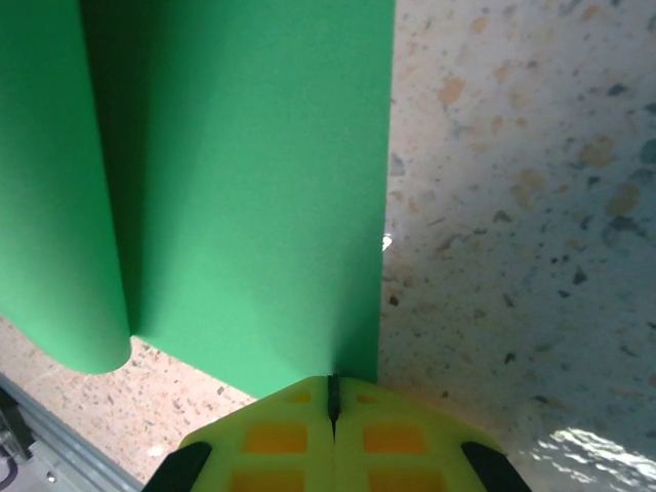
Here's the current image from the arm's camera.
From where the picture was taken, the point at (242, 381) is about 0.116 metres away.
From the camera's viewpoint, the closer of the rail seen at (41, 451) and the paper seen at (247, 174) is the paper.
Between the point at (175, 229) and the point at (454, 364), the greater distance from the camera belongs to the point at (175, 229).
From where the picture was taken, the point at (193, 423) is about 0.148 metres away.
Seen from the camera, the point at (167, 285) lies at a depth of 0.115 metres.
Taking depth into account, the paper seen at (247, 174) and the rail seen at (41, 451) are 0.361 metres apart.
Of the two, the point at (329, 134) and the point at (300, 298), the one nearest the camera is the point at (329, 134).
